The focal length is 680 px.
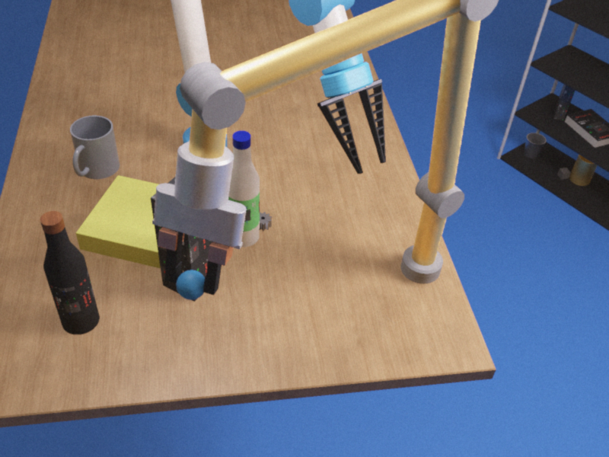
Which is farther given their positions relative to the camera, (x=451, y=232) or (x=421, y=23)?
(x=451, y=232)

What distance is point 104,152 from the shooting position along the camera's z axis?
1.33 meters

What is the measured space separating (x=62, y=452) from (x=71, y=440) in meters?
0.04

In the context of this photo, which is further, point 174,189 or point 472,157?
point 472,157

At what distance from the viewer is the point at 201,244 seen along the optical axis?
1.09m

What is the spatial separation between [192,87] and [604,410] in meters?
1.70

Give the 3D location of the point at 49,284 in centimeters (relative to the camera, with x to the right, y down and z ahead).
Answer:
(-38.2, 8.4, 101.5)

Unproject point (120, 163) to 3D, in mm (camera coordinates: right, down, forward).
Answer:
(-381, -135, 1401)

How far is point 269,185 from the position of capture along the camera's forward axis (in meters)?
1.38

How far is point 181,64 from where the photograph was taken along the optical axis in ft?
5.53

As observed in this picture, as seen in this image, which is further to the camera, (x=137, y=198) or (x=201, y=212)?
(x=137, y=198)

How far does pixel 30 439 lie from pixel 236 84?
1.43 metres

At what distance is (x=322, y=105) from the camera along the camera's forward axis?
1.03 metres

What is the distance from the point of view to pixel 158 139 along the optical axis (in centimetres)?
146.4

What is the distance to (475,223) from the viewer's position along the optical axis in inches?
98.24

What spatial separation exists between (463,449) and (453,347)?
86.3 cm

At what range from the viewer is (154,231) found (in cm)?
120.5
